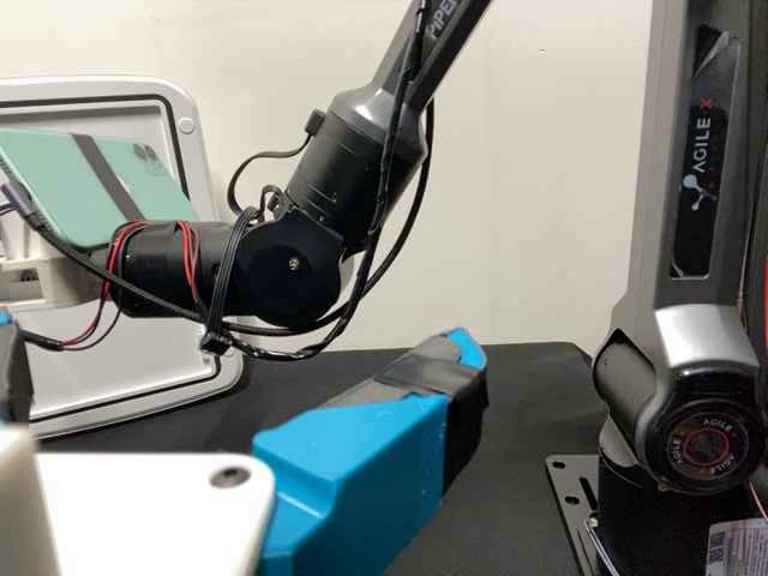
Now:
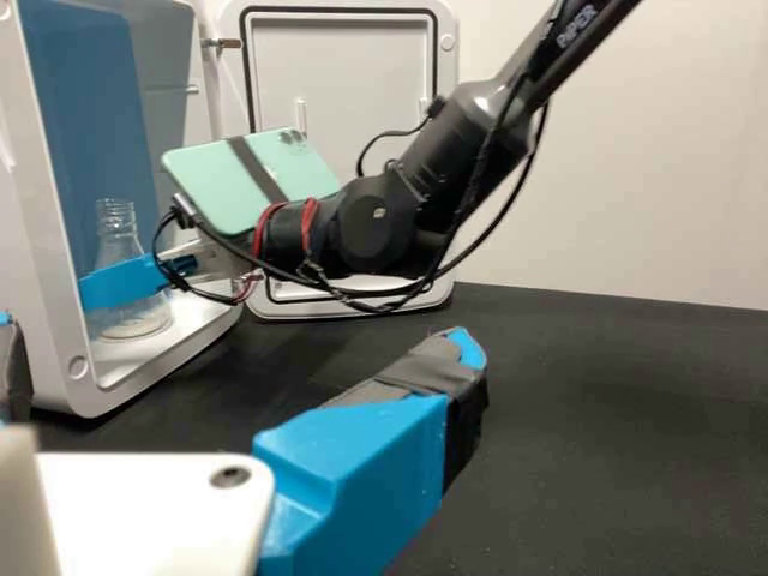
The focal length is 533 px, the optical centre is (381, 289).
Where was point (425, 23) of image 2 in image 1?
[157, 108]
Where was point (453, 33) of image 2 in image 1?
[191, 116]
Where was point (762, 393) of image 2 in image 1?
[514, 440]
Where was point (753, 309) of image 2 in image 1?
[528, 344]
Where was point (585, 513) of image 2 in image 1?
out of view
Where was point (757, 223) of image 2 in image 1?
[517, 268]
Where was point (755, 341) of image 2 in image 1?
[520, 381]
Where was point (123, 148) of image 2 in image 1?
out of view
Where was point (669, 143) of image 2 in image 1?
[429, 203]
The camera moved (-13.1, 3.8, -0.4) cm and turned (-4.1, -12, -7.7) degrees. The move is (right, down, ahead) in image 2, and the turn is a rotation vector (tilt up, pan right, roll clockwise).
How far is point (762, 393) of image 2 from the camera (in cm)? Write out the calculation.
Match in image 1: (514, 440)
Lens distortion: too large to triangulate
Depth ≈ 49.7 cm
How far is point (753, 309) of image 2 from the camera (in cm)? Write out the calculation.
Match in image 1: (528, 344)
Lens distortion: too large to triangulate
Depth ≈ 71.5 cm
